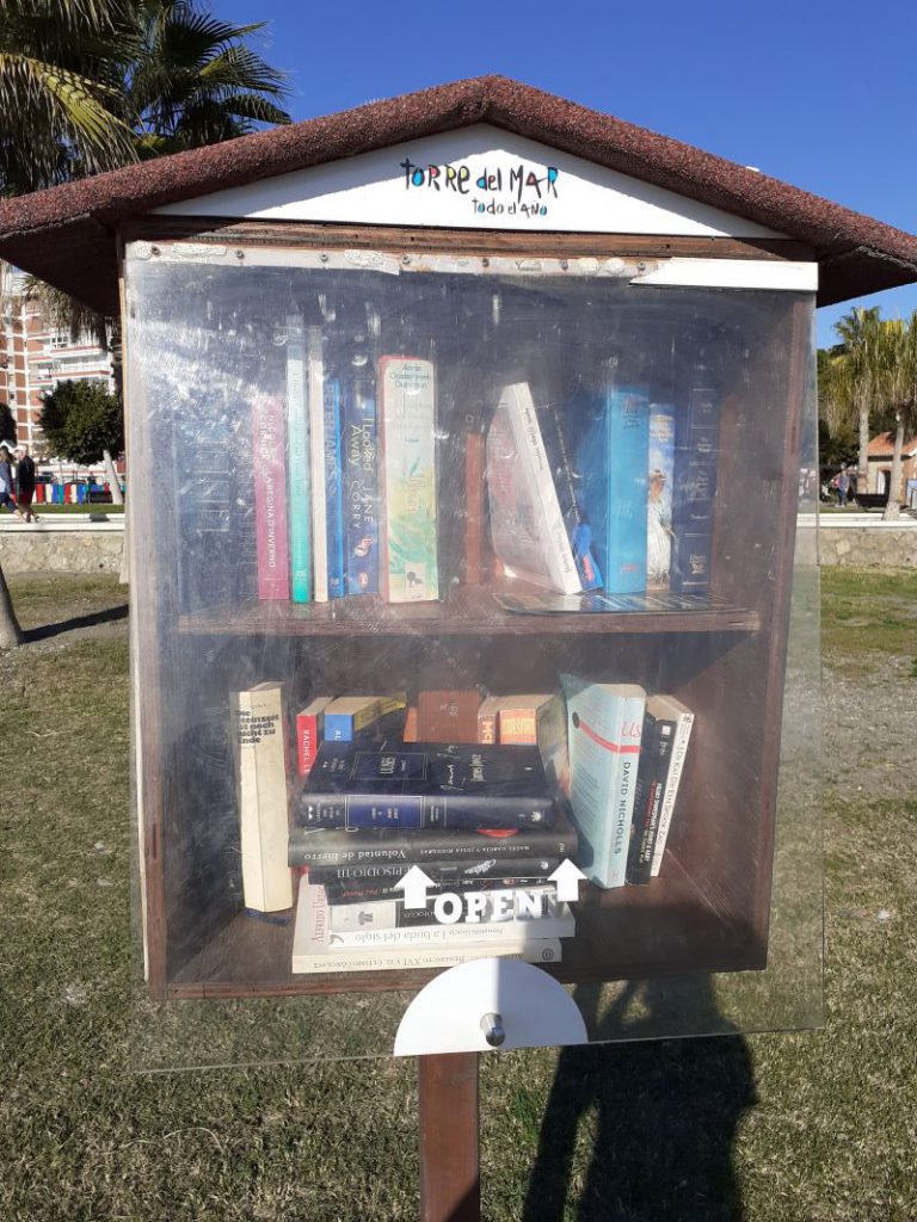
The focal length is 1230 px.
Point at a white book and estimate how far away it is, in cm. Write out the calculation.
Location: (318, 458)
Edges: (313, 326), (320, 600)
Size in the image = sqrt((320 - 313)**2 + (600 - 326)**2) = 274 px
Real size ~ 20.7 cm
Depth = focal length * real size / size in the image = 1230 * 20.7 / 274 = 92.9 cm
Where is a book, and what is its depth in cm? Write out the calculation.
Location: (299, 461)
Edges: (294, 314), (301, 600)
Size in the image = sqrt((301 - 294)**2 + (600 - 314)**2) = 286 px
Real size ~ 21.6 cm
Depth = focal length * real size / size in the image = 1230 * 21.6 / 286 = 92.9 cm
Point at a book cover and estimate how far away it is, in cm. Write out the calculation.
Location: (429, 846)
Edges: (290, 849), (576, 841)
Size in the image = sqrt((576 - 290)**2 + (849 - 841)**2) = 286 px
Real size ~ 22.0 cm
Depth = focal length * real size / size in the image = 1230 * 22.0 / 286 = 94.6 cm
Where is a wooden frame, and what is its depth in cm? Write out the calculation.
Location: (477, 631)
Edges: (147, 870), (788, 541)
Size in the image = sqrt((788 - 147)**2 + (870 - 541)**2) = 721 px
Real size ~ 56.7 cm
Depth = focal length * real size / size in the image = 1230 * 56.7 / 721 = 96.7 cm
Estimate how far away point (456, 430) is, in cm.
96.4
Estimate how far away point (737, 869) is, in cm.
100.5
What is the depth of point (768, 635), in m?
0.963
